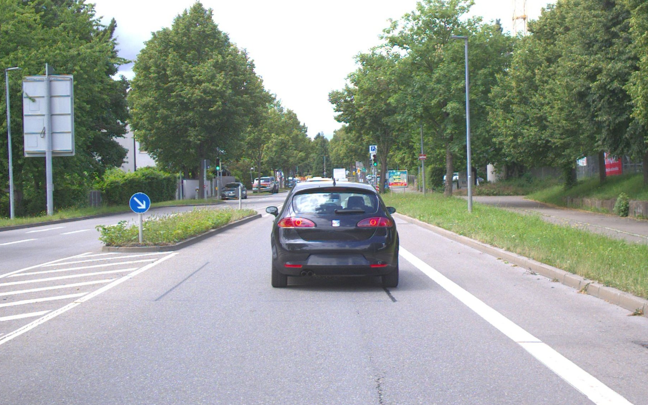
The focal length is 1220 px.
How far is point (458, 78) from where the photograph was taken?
62.1 meters

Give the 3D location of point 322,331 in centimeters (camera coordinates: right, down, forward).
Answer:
(-1, 124, 1187)

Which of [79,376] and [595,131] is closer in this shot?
[79,376]

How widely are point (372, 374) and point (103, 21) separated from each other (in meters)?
56.0

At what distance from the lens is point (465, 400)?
8.23 metres

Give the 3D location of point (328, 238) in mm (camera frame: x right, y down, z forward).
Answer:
(57, 453, 15513)

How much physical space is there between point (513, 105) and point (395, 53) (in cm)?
851

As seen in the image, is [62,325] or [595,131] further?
[595,131]

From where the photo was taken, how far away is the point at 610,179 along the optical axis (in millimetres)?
60255

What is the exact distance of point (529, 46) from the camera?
199 feet

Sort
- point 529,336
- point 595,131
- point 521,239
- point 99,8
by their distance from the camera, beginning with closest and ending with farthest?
1. point 529,336
2. point 521,239
3. point 595,131
4. point 99,8

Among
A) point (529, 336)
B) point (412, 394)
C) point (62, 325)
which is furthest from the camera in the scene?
point (62, 325)

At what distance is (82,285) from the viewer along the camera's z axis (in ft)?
55.1

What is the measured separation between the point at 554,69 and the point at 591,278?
1695 inches

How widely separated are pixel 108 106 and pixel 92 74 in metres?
6.72

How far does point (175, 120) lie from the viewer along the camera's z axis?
7876 centimetres

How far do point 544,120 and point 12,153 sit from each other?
2484cm

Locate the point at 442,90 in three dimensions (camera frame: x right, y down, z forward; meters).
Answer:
(6.16, -5.75, 63.35)

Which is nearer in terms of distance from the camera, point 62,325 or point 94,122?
point 62,325

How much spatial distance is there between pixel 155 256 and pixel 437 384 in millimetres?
14483

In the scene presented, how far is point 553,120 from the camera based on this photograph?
58.0 m

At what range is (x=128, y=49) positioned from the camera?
7126 centimetres

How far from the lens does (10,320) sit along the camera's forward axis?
41.8ft
